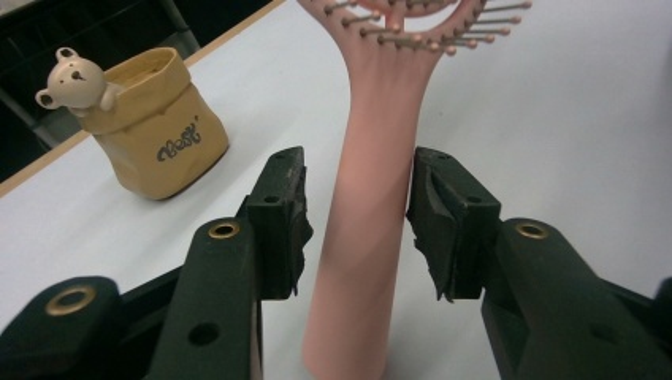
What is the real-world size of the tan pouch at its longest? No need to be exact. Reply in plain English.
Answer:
100 millimeters end to end.
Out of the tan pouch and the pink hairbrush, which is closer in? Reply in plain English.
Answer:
The pink hairbrush is nearer.
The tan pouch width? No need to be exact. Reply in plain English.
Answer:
Close to 71 millimeters.
